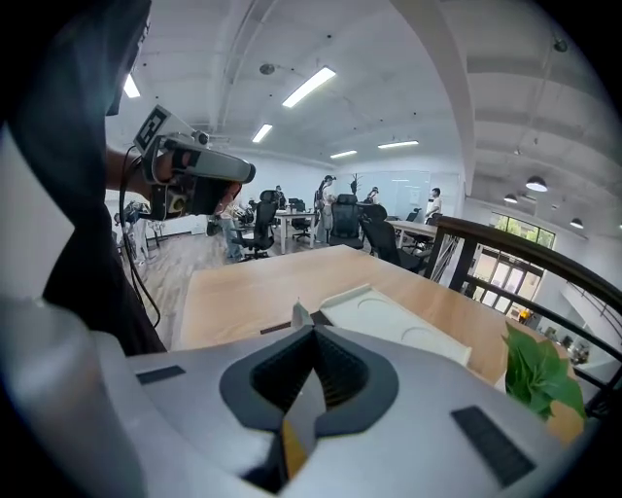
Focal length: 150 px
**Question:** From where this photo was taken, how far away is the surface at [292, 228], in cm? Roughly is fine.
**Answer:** 469 centimeters, roughly.

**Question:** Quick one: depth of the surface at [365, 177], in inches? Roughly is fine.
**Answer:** Close to 207 inches.

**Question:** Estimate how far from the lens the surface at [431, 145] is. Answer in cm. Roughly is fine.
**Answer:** Depth: 331 centimeters.

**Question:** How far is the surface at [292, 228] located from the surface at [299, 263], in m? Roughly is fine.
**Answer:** ~4.17 meters

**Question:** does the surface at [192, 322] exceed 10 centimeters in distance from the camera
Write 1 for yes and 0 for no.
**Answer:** 1

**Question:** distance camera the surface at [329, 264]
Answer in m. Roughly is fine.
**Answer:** The depth is 0.65 meters.

